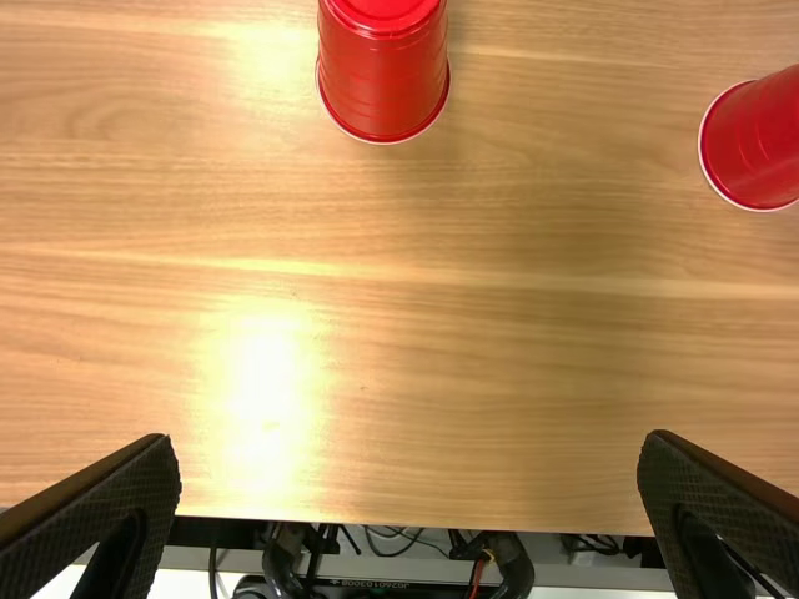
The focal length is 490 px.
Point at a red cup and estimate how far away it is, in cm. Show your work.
Position in the image: (750, 124)
Opposite edges: (749, 81), (749, 209)
Size in pixels = 209 − 81 = 128 px
Real size ≈ 8.8 cm
Depth = focal length × real size / size in pixels = 490 × 8.8 / 128 = 33.7 cm
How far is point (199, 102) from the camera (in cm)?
34.0
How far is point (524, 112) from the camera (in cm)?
35.1
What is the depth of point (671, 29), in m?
0.36
